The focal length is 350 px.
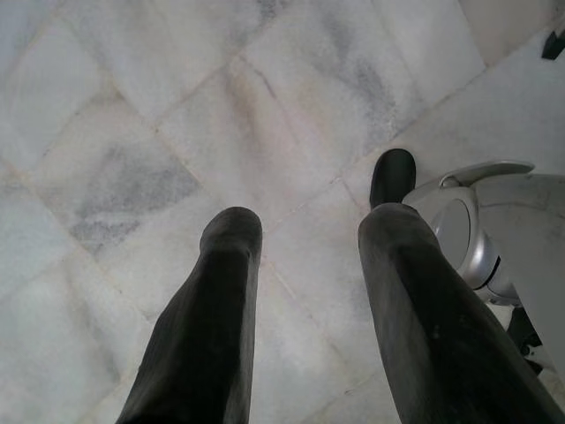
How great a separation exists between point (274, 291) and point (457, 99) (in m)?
0.430

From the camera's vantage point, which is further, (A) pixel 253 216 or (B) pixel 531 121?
(B) pixel 531 121

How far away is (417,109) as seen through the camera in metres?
0.562

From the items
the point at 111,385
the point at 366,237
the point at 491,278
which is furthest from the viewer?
the point at 111,385

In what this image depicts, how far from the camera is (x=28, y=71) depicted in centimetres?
59.3

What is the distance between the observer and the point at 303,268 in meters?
0.606

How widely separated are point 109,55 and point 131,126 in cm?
12.0

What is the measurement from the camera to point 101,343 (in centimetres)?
64.8

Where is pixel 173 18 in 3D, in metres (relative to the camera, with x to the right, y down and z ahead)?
(-0.177, -0.315, 0.567)

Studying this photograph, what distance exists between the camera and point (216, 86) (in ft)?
1.893

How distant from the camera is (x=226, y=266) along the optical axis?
0.235 feet

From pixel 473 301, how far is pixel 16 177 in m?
0.754

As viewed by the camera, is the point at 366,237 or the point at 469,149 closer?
the point at 366,237

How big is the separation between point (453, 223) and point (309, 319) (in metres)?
0.385

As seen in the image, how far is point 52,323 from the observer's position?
65.0 centimetres

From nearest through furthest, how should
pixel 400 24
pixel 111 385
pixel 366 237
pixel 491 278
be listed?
pixel 366 237, pixel 491 278, pixel 400 24, pixel 111 385

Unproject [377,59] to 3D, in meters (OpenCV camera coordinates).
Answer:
(0.147, -0.242, 0.556)

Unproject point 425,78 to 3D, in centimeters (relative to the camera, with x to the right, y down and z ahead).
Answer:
(22.3, -21.3, 55.6)

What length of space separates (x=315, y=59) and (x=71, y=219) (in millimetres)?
497

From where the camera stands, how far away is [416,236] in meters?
0.080

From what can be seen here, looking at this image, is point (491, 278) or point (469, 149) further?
point (469, 149)

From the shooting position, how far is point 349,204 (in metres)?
0.587

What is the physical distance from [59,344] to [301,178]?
1.772 feet
